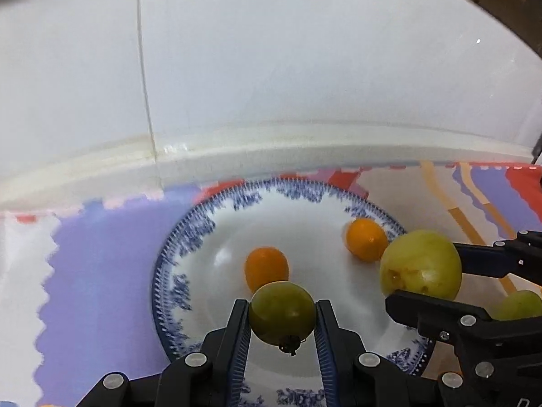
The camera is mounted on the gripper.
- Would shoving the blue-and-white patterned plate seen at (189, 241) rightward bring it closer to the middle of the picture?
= yes
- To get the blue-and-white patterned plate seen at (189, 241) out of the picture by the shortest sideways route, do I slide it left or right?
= left
